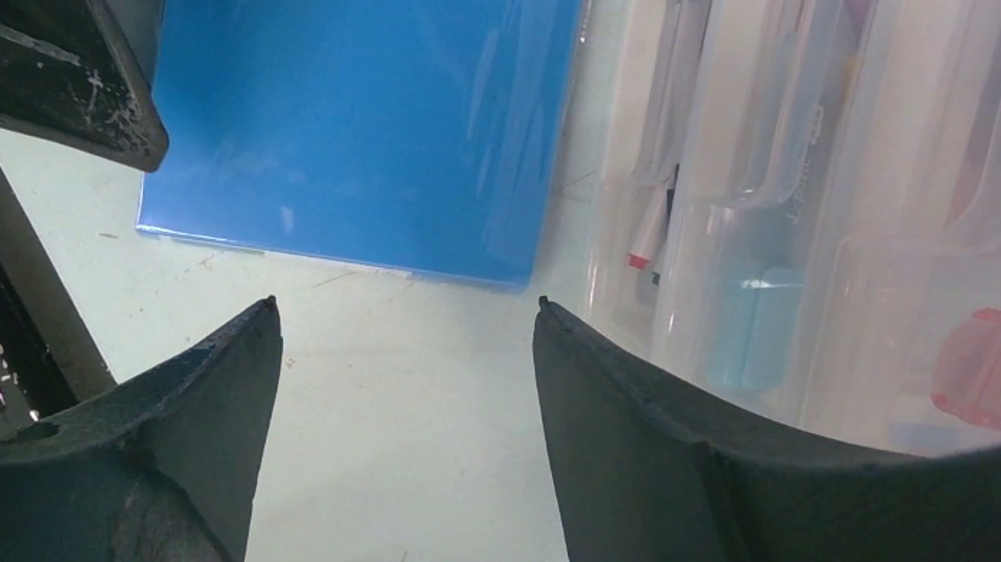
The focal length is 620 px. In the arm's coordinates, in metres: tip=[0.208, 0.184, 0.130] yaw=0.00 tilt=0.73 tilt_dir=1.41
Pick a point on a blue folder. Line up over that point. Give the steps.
Blue folder: at (371, 16)
Spot straight below the gripper: (369, 237)
Offset right in the image ≈ 0.002 m
Offset up in the image ≈ 0.089 m
Image right, in the arm's axes = (cos(yaw), sin(yaw)) = (cos(0.00), sin(0.00)) = (1.000, 0.000)
Image up, in the arm's axes = (-sin(yaw), cos(yaw)) = (0.000, 1.000)
Move = offset right · image right + offset up · image up = 0.002 · (1.000, 0.000) + 0.089 · (0.000, 1.000) = (0.002, 0.089) m
New position = tip + move = (0.208, 0.184) + (0.002, 0.089) = (0.210, 0.273) m
Distance to move = √(0.002² + 0.089²) = 0.089 m
Already lined up (within 0.02 m)? 0.089 ≥ 0.02, so no
